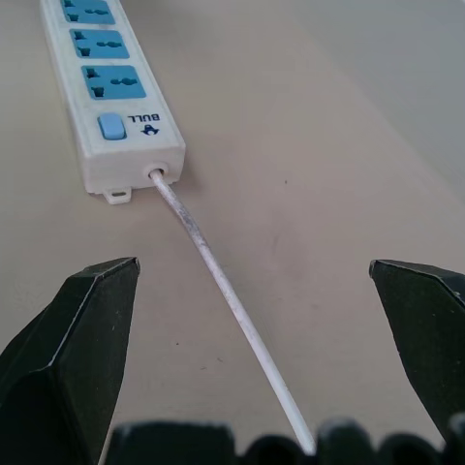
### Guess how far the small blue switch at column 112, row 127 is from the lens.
I'd say 8.2 inches.

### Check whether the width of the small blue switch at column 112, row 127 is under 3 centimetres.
Yes.

